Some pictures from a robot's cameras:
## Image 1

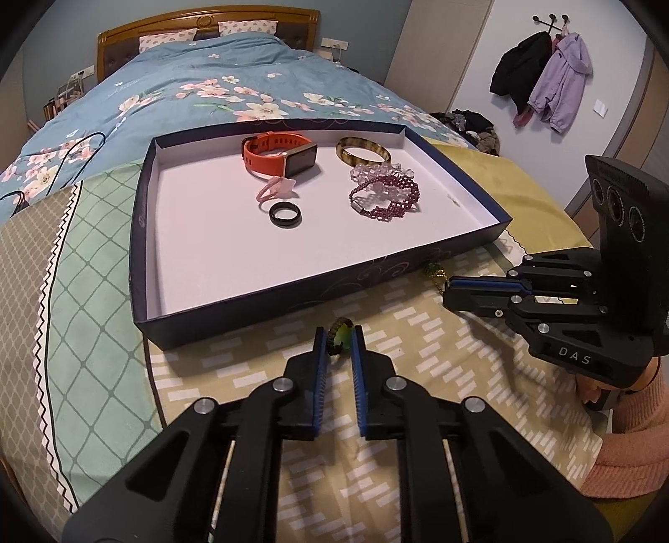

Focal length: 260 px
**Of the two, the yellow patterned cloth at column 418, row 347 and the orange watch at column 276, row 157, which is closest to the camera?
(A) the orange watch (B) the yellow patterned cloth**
B

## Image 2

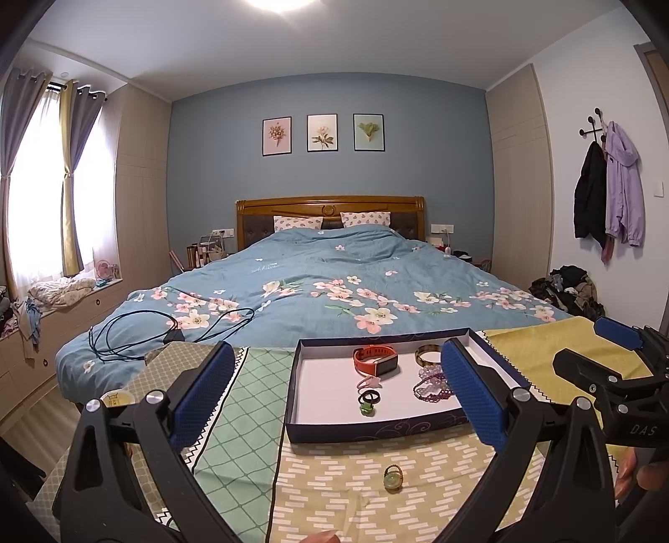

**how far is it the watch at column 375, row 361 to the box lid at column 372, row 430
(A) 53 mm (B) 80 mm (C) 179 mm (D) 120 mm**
D

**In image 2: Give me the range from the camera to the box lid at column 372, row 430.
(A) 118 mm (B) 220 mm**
B

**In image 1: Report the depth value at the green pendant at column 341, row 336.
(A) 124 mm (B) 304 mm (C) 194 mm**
A

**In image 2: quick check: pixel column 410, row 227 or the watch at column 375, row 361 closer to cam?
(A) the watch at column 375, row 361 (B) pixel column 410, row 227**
A

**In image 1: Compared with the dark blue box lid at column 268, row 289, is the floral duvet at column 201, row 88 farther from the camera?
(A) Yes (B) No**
A

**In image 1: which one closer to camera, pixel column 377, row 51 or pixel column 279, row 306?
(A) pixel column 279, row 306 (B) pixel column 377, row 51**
A

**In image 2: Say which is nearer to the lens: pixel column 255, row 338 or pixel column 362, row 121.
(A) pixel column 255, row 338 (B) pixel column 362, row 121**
A

